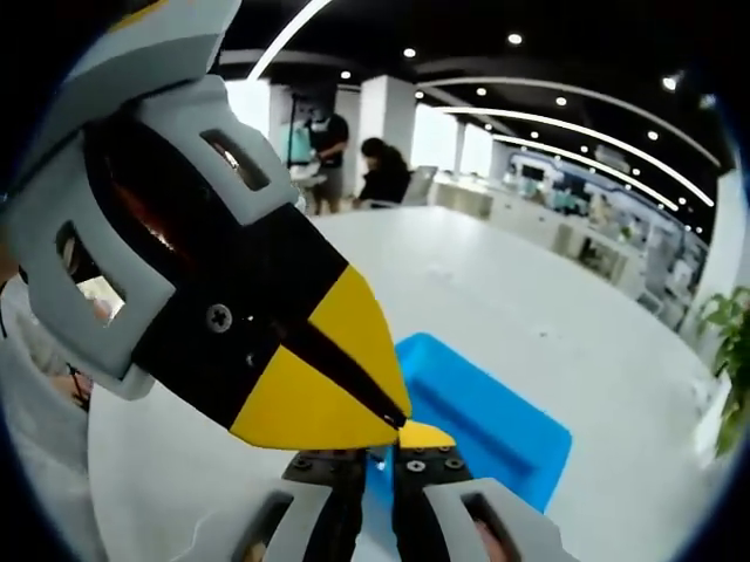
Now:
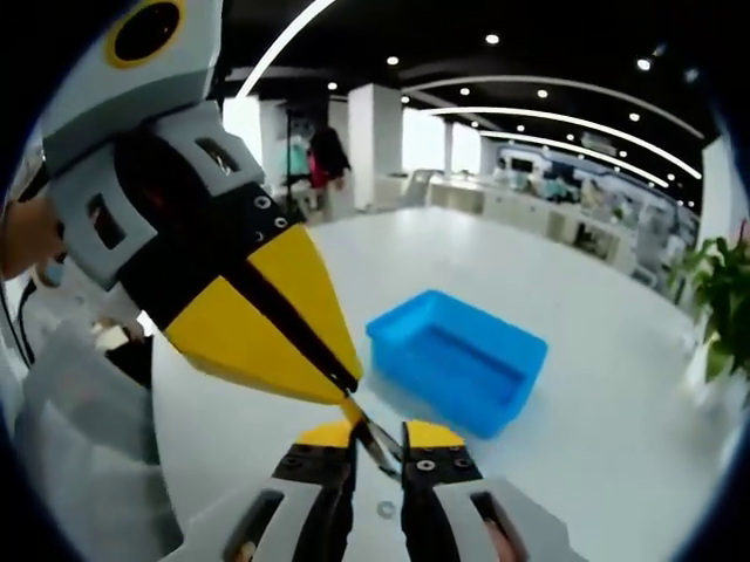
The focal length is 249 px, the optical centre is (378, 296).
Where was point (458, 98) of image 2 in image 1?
[474, 99]
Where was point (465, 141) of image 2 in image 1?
[477, 143]
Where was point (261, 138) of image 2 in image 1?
[269, 125]
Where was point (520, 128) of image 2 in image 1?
[534, 135]
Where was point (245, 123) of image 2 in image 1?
[253, 106]
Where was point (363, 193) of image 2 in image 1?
hidden
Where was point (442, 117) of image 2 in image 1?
[455, 116]
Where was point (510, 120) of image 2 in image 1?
[525, 125]
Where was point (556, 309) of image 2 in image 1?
[574, 351]
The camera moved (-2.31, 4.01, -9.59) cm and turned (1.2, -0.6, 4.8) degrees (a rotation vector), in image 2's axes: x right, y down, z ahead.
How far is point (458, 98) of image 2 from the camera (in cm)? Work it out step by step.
Same point in image 1: (474, 99)
Lens distortion: too large to triangulate
Depth by eye ≈ 307.3 cm
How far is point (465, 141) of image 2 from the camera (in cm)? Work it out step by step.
Same point in image 1: (477, 143)
Lens distortion: too large to triangulate
Depth by eye ≈ 409.7 cm
